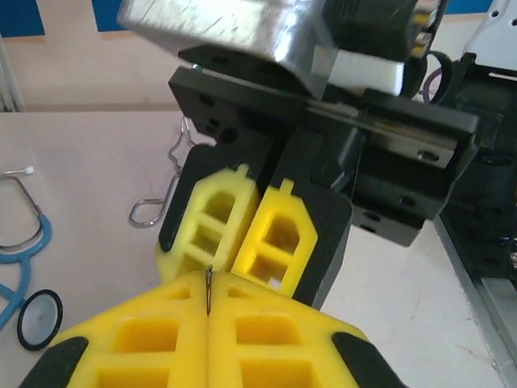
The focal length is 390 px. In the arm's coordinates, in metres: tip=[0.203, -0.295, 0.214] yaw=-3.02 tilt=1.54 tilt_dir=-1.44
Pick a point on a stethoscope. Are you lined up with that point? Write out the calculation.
Stethoscope: at (42, 310)
Where the gripper would land, going straight down: below the picture
Offset right in the picture ~ -0.162 m
Offset up in the picture ~ 0.159 m
Picture right, in the arm's axes = (cos(yaw), sin(yaw)) = (cos(-3.02), sin(-3.02)) = (-0.993, -0.121)
Picture up, in the arm's axes = (-sin(yaw), cos(yaw)) = (0.121, -0.993)
Move = offset right * picture right + offset up * picture up = -0.162 * (-0.993, -0.121) + 0.159 * (0.121, -0.993) = (0.180, -0.138) m
Target = tip + move = (0.203, -0.295) + (0.180, -0.138) = (0.383, -0.433) m
Length of the move = sqrt(0.180**2 + (-0.138)**2) = 0.227 m
Lined up (within 0.02 m)? 0.227 >= 0.02, so no
